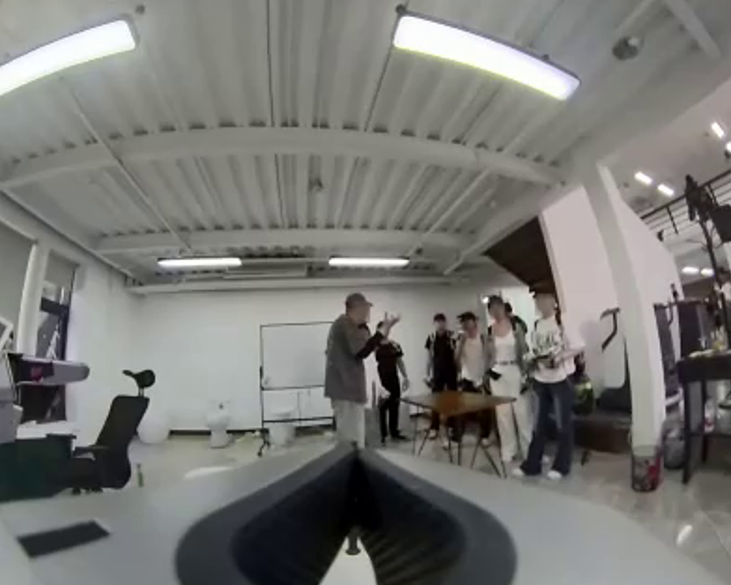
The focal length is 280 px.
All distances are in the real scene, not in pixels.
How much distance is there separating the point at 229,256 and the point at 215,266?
1.03 metres

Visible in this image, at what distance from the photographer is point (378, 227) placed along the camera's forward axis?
3835 millimetres

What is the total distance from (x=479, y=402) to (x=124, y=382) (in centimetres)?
510.4

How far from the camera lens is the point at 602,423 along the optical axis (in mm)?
2022

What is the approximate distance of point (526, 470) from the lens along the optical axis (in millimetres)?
1949

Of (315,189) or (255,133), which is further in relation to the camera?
(315,189)

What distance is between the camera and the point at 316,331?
153.14 inches

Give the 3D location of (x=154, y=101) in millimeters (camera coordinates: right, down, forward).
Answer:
(-1467, -1363, 1473)

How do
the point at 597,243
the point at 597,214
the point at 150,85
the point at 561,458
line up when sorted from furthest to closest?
the point at 597,243, the point at 597,214, the point at 561,458, the point at 150,85

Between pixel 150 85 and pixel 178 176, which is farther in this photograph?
pixel 178 176

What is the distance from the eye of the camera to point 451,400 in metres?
2.18

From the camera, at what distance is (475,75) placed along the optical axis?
1615 mm

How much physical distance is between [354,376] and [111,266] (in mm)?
4364

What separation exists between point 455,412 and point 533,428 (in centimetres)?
93.0

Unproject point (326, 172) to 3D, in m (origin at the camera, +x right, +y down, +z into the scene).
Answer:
(-0.376, -1.168, 2.611)

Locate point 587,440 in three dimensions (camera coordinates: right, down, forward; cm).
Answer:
(218.7, 141.6, 213.6)

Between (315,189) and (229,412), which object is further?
(229,412)

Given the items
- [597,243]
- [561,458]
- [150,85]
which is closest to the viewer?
[150,85]

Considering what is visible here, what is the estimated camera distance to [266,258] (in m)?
4.25

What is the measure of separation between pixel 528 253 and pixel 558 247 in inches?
36.48

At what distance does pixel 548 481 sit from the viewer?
1.77m

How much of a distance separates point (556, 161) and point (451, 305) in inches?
133.67

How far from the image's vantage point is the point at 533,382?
211.8cm
